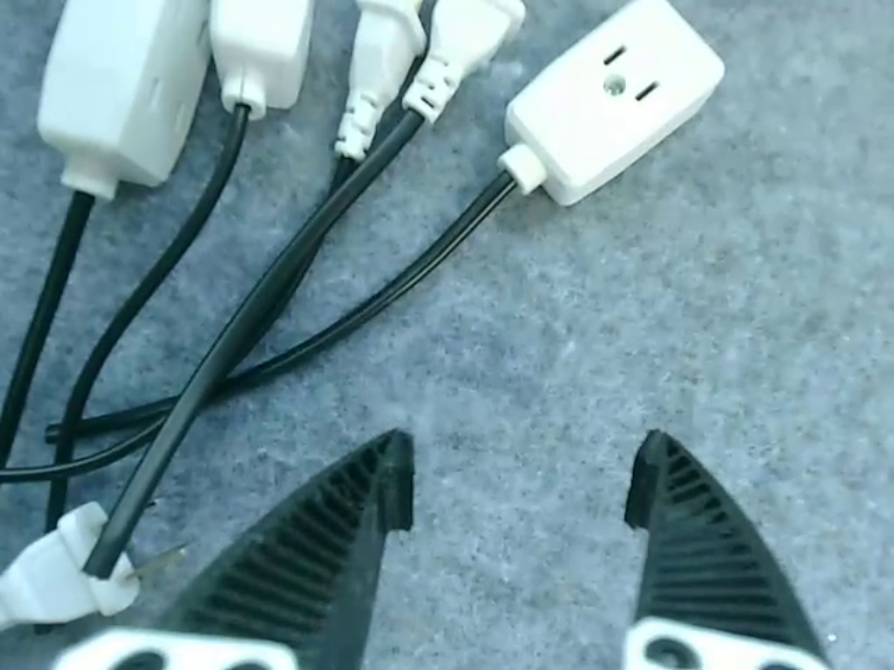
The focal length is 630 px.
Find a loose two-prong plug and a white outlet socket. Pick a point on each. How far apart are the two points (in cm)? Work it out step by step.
Loose two-prong plug: pixel (467, 36), depth ≈ 16.0 cm
White outlet socket: pixel (616, 99), depth ≈ 14.7 cm
Difference across the image ≈ 4.0 cm
Depth difference = 16.0 - 14.7 = 1.3 cm
Distance = √(difference across the image² + depth difference²) = √(4.0² + 1.3²) = 4.2 cm
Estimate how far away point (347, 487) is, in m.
0.109
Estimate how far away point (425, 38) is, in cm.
16.2
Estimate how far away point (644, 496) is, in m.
0.112
